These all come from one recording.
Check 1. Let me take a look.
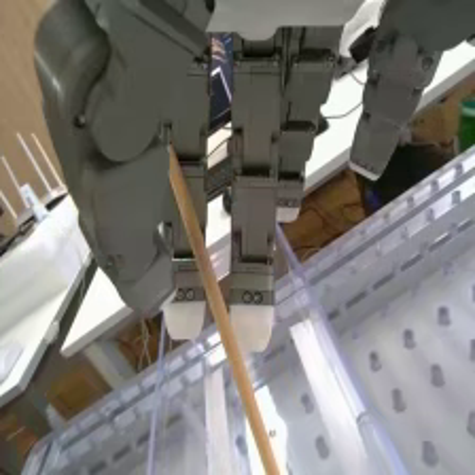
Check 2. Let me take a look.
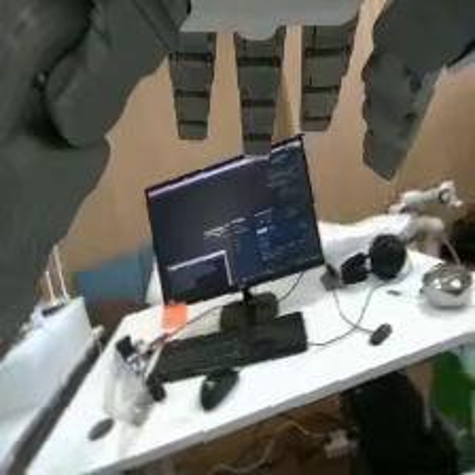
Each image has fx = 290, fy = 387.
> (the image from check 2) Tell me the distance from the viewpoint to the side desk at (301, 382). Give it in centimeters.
63.0 cm
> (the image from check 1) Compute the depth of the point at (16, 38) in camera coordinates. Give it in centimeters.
216.1 cm
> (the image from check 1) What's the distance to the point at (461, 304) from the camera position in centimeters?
21.3 cm
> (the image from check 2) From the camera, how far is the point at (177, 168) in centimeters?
257.4 cm
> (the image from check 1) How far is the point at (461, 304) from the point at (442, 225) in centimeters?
5.7 cm
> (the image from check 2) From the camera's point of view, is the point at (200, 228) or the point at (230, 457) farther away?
The point at (230, 457)
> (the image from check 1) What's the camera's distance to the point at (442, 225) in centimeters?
24.6 cm
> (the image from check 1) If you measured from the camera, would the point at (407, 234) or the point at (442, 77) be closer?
The point at (407, 234)
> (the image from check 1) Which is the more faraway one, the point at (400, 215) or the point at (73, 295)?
The point at (73, 295)
